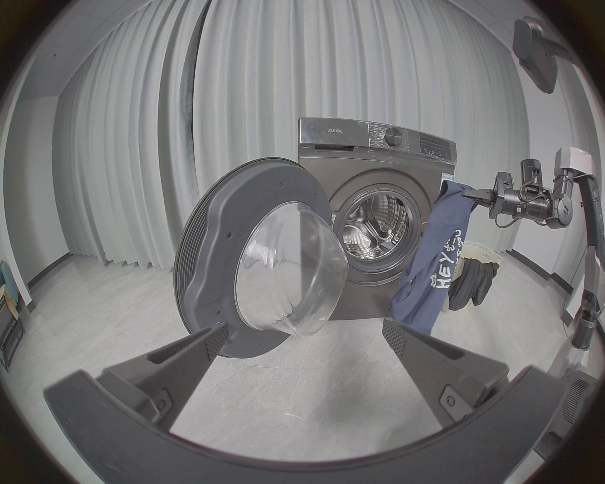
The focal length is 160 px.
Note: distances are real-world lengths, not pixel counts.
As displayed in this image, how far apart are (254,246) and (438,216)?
0.399m

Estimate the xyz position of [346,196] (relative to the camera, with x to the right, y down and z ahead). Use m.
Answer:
(0.147, -0.149, 0.524)

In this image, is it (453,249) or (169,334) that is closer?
(453,249)

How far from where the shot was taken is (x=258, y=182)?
235 mm

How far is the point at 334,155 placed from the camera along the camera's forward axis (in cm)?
46.3

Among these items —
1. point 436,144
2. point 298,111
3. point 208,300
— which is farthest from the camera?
point 298,111

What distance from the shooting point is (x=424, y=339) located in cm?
6.0

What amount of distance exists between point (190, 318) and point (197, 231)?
0.130 meters

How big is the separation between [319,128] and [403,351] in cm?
53.5

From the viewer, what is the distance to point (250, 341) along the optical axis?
0.944 ft

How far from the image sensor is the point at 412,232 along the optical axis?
56.7 centimetres

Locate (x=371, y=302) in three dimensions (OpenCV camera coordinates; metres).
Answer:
(0.316, 0.281, 0.689)

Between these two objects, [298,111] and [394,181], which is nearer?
[394,181]

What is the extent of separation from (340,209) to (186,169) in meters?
1.004

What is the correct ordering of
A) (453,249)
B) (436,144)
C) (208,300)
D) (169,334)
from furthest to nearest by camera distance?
(169,334)
(436,144)
(453,249)
(208,300)

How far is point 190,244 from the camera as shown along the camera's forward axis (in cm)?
19.2

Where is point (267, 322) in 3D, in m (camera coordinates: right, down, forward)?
(-0.064, 0.147, 0.274)

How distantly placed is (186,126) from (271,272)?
1.157 metres

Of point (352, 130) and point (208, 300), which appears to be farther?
point (352, 130)

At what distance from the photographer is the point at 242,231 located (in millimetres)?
233

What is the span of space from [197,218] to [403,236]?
0.716 m

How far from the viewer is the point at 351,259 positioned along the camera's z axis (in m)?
0.613

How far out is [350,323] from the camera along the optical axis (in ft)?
2.417
